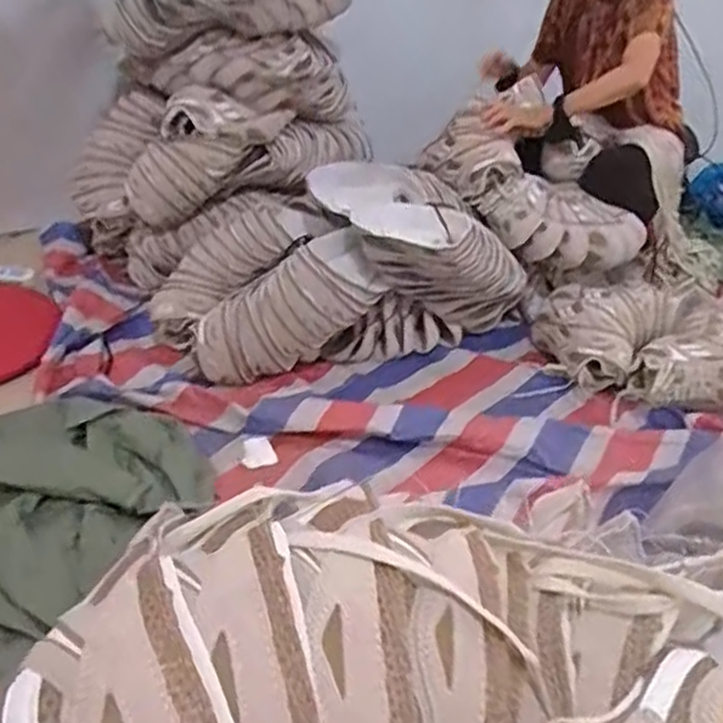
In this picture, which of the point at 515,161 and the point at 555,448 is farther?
the point at 515,161

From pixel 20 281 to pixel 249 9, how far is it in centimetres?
87.4

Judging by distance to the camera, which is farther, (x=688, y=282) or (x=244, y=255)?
(x=688, y=282)

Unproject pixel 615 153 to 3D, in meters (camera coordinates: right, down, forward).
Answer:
(0.629, -0.515, 1.787)

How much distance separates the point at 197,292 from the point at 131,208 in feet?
1.214

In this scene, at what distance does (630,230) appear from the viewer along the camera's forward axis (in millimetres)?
1675

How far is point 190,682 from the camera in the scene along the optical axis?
22.2cm

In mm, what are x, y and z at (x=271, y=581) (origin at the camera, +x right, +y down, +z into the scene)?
(-32, 77, 252)

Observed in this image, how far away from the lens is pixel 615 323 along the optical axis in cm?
141.7

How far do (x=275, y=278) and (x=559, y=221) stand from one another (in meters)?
0.660

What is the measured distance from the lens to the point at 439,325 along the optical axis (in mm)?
1554

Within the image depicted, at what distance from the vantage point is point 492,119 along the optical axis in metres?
1.665

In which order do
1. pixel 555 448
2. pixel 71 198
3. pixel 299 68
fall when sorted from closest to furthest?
pixel 555 448, pixel 299 68, pixel 71 198

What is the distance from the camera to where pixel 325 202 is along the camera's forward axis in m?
1.625

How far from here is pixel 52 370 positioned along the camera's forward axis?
4.832ft

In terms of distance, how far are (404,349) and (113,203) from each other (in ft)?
2.638

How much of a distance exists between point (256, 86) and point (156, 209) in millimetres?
379

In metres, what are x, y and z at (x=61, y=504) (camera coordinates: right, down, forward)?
(-0.463, 0.221, 1.110)

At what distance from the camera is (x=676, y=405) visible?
1.365 meters

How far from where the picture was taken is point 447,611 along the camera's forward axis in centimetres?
27.3

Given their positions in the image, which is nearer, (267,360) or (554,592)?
(554,592)

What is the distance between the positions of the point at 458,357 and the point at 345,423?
382 mm

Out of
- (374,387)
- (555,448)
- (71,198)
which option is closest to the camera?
(555,448)
